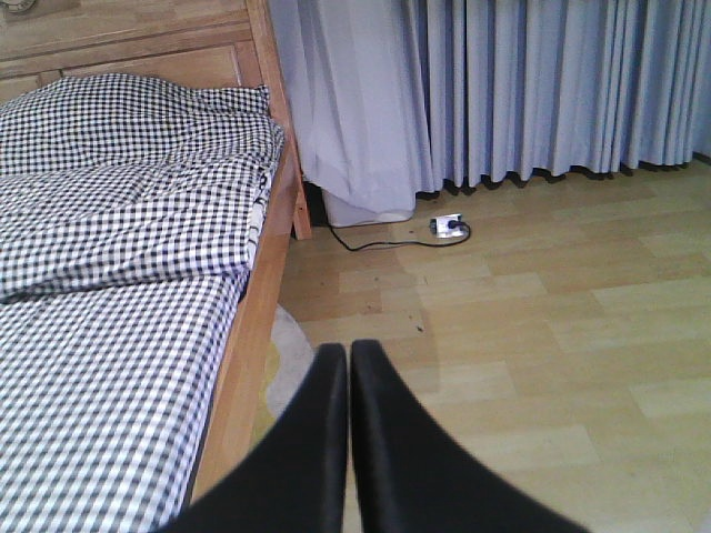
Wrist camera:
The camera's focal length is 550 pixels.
distance from the spot at [164, 101] to the bed rail located at [253, 333]:
0.92 meters
measured depth of the bed rail located at [253, 333]:
1.11 meters
the spot at [326, 118] distance from viewpoint:
1.94 meters
less depth (the spot at [121, 71] vs the spot at [27, 429]):
the spot at [27, 429]
distance between the spot at [477, 272] and the spot at [27, 429]:
1.34 meters
distance from camera to the spot at [164, 101]:
1.69 meters
the spot at [477, 272] z-depth:
1.77 meters
depth at the spot at [240, 294]:
1.09 meters
